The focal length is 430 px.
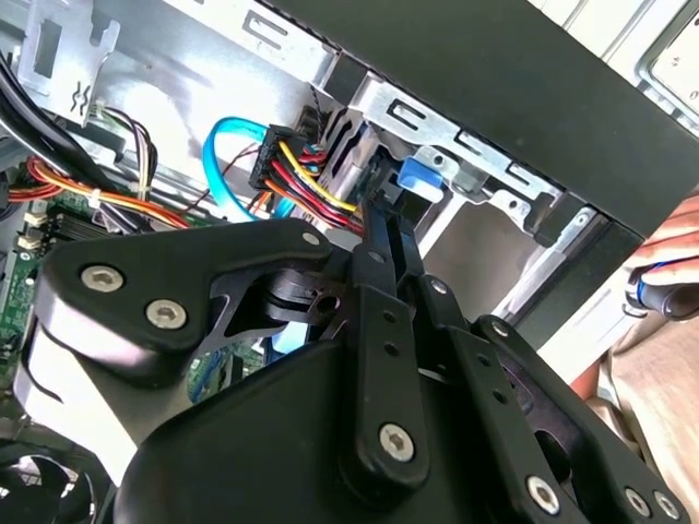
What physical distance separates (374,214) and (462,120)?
0.042 metres

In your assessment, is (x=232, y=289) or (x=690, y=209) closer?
(x=232, y=289)

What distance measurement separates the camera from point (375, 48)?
0.388 feet

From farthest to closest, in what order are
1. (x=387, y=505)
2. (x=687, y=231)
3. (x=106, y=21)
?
(x=687, y=231)
(x=106, y=21)
(x=387, y=505)

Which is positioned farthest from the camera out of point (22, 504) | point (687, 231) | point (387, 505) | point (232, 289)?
point (687, 231)

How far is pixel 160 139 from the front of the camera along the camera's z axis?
0.964 feet

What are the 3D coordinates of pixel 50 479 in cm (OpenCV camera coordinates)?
(-22.8, 16.9, 32.7)

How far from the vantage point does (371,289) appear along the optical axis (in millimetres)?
101

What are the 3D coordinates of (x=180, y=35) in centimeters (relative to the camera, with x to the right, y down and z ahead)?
(-10.2, -13.7, 26.1)

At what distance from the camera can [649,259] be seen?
354mm

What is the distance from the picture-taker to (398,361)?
0.268 feet

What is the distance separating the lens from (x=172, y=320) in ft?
0.232

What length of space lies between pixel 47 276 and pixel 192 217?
26.0 centimetres

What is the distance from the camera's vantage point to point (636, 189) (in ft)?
0.486

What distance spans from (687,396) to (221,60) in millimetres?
682

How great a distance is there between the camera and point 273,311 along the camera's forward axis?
11.2 centimetres

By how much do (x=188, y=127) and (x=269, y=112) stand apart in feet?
0.182

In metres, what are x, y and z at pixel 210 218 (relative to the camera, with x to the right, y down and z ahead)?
(-0.103, -0.030, 0.322)

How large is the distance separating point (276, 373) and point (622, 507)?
0.066 m

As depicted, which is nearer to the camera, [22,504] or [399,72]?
[399,72]

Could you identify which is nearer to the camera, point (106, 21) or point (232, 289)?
point (232, 289)

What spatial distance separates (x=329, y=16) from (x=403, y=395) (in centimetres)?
9.7

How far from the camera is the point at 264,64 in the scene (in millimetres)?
274
